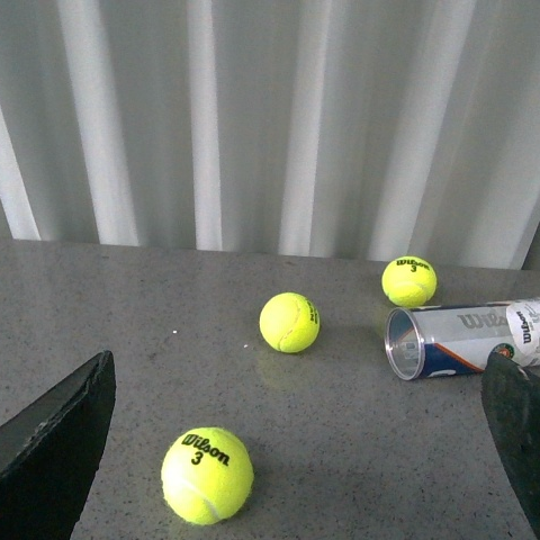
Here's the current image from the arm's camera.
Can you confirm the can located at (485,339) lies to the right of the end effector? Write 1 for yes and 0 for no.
1
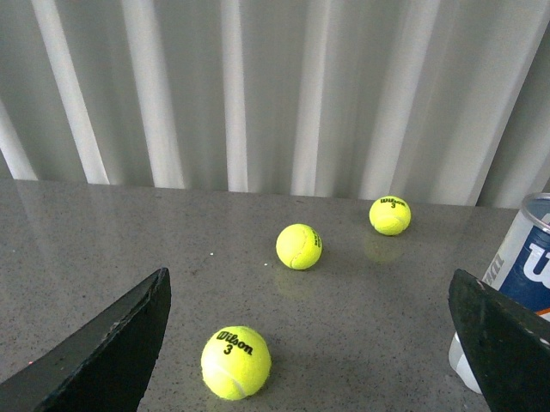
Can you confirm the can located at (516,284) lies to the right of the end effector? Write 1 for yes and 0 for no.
1
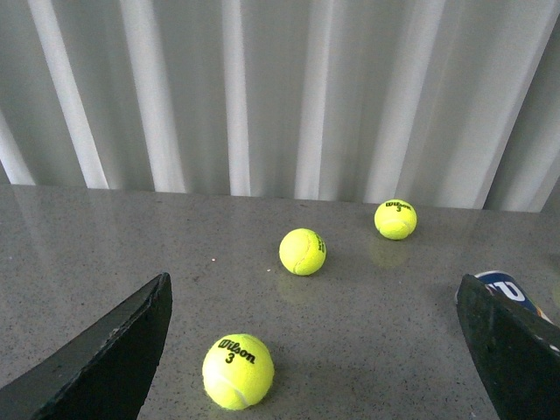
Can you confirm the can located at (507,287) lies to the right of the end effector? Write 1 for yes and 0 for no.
1
